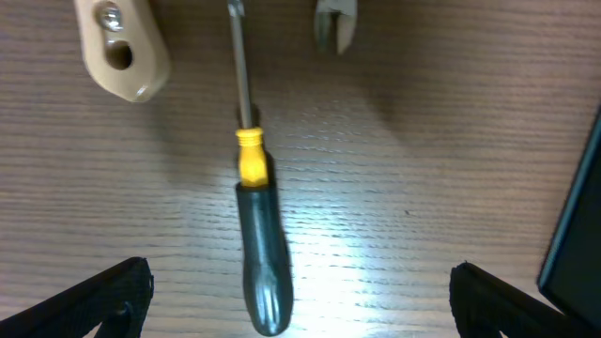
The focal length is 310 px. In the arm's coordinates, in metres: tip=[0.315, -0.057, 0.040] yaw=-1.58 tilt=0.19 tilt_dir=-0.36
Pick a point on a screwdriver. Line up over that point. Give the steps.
Screwdriver: at (268, 278)
Spot straight below the gripper: (293, 209)
Error right in the picture ≈ -0.013 m
Error up in the picture ≈ -0.026 m
Picture right, in the arm's axes = (cos(yaw), sin(yaw)) = (cos(-1.58), sin(-1.58)) = (-0.009, -1.000)
Picture up, in the arm's axes = (-sin(yaw), cos(yaw)) = (1.000, -0.009)
Move = error right * picture right + error up * picture up = -0.013 * (-0.009, -1.000) + (-0.026) * (1.000, -0.009) = (-0.026, 0.013) m
New position = tip + move = (0.315, -0.057) + (-0.026, 0.013) = (0.289, -0.044) m
Distance to move = sqrt((-0.026)^2 + 0.013^2) = 0.029 m
Already lined up (within 0.02 m)? 0.029 >= 0.02, so no
